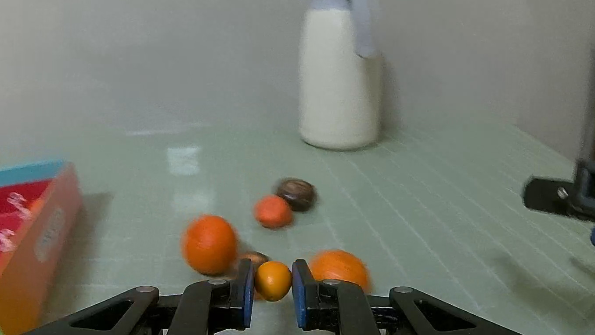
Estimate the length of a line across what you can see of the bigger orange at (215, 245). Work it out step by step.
Real size ≈ 4.0 cm
Endpoints: (181, 245), (236, 245)
Size in pixels = 236 − 181 = 55 px
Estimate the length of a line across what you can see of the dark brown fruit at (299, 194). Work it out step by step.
Real size ≈ 3.9 cm
Endpoints: (282, 179), (312, 206)
Size in pixels = √((312 − 282)² + (206 − 179)²) = 40 px
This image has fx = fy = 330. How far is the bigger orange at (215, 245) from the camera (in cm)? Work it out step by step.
Distance from the camera = focal length × real size / size in pixels = 330 × 4.0 / 55 = 24.0 cm
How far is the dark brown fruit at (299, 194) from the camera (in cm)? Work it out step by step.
Distance from the camera = focal length × real size / size in pixels = 330 × 3.9 / 40 = 32.2 cm
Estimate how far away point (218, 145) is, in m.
0.521
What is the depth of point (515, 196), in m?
0.325
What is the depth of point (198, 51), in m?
0.524
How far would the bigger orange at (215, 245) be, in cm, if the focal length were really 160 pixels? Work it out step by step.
Distance from the camera = focal length × real size / size in pixels = 160 × 4.0 / 55 = 11.6 cm
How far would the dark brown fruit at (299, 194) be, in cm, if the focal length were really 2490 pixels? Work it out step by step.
Distance from the camera = focal length × real size / size in pixels = 2490 × 3.9 / 40 = 242.8 cm
